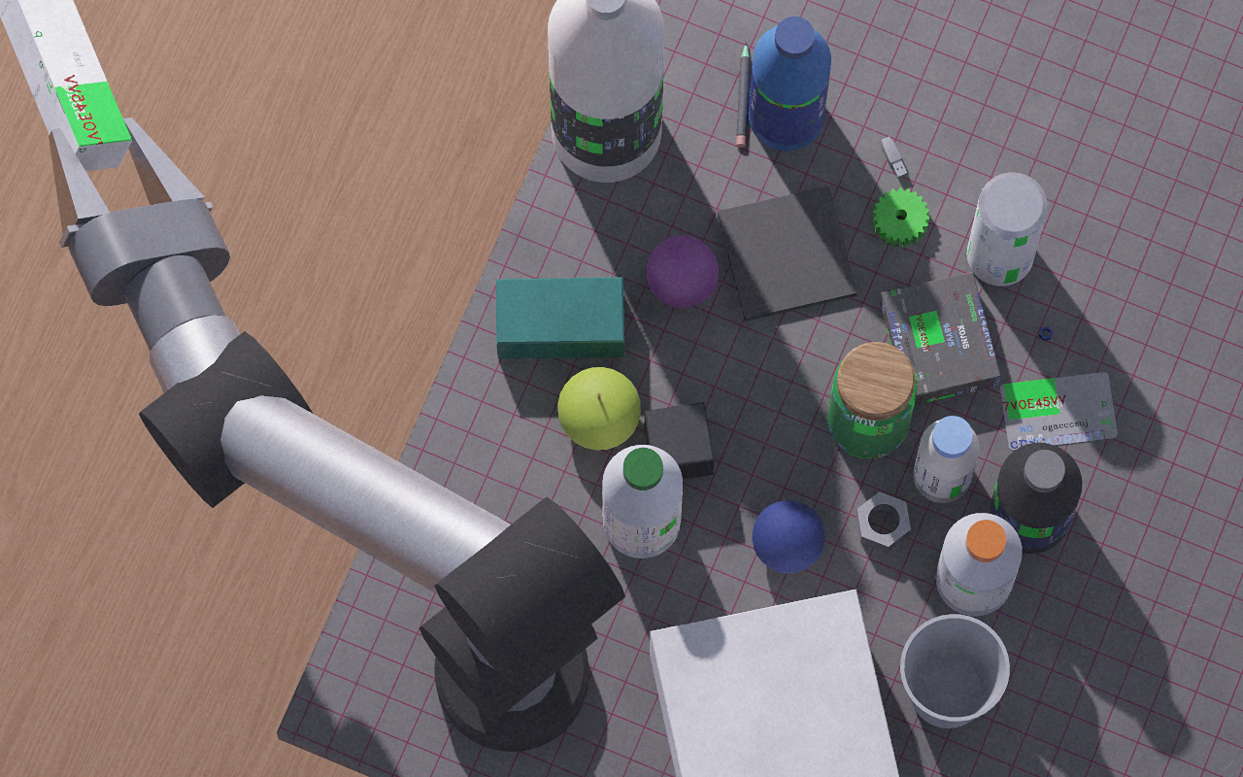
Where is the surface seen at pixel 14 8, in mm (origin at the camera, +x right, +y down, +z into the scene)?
(-464, -291, 3730)

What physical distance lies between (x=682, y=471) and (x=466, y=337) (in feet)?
0.677

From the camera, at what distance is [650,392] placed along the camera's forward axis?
3.829 meters

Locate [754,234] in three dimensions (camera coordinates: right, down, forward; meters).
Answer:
(0.105, -0.122, 3.856)

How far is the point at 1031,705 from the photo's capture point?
3.762m

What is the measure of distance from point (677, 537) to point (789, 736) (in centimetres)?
20.8

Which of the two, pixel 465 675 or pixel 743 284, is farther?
pixel 743 284

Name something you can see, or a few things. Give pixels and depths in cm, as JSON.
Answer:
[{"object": "bottle", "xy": [642, 501], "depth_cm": 366.7}, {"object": "block", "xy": [682, 437], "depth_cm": 377.0}]

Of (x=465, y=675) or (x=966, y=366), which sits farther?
(x=966, y=366)

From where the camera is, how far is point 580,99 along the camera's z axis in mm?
3698

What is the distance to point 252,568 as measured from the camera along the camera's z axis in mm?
4720

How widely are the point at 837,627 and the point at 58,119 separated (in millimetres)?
703

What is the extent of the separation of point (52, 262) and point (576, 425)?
3.831ft

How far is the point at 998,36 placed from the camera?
153.95 inches

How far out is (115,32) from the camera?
4.869 meters

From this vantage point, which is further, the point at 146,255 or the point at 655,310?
the point at 655,310

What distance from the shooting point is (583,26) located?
3.620 meters

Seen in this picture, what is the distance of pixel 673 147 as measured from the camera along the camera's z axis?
12.744 feet
